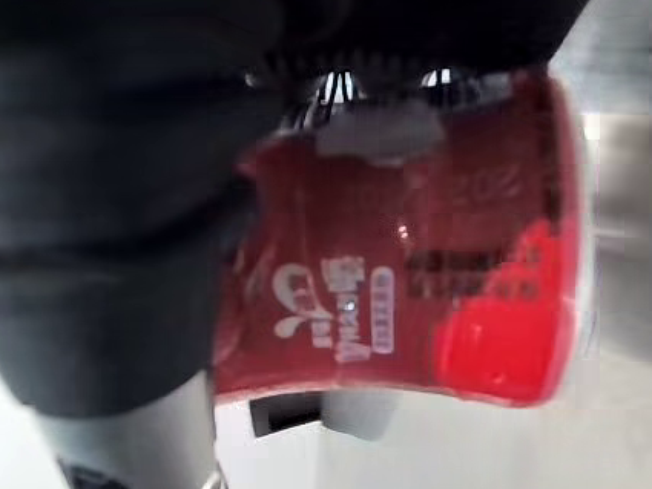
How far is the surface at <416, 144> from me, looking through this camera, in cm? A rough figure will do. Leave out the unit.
8
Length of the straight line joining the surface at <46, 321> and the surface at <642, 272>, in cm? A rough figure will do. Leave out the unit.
9
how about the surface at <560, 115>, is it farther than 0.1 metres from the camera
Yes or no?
No.
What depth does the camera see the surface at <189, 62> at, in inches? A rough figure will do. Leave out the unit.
2
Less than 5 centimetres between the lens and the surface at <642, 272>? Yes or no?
No.
